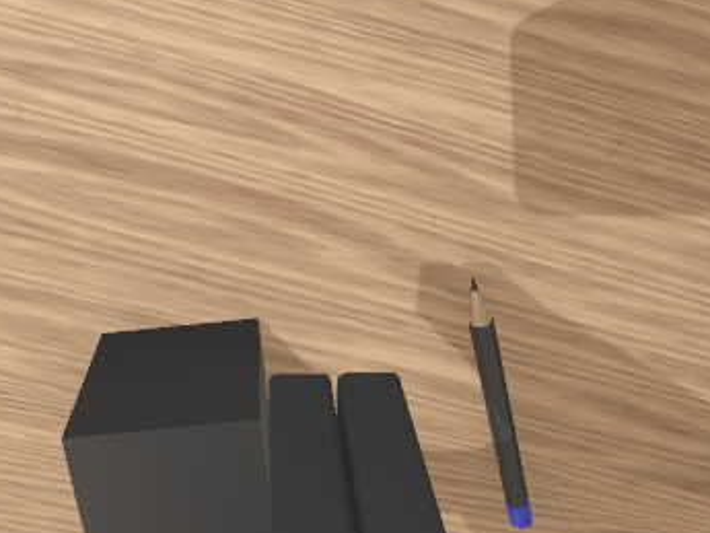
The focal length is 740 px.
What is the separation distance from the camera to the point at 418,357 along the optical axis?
25.9 centimetres

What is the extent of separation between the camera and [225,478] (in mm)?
200

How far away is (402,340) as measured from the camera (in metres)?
0.256

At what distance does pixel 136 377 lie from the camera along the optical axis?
0.214 m

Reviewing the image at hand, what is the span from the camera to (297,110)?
21.9cm

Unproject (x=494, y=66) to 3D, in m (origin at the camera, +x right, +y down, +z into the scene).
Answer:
(0.041, -0.059, 0.222)

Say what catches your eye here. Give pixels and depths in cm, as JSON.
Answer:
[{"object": "pencil", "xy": [499, 410], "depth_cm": 26.2}, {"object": "block", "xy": [178, 499], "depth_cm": 20.1}]

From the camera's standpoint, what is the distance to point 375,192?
233 mm

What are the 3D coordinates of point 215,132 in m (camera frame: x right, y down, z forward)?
(-0.042, -0.040, 0.218)

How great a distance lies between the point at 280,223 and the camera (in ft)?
0.764

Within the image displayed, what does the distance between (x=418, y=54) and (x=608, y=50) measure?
56mm

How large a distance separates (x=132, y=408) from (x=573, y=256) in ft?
0.484

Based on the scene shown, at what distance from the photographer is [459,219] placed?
24.0 centimetres
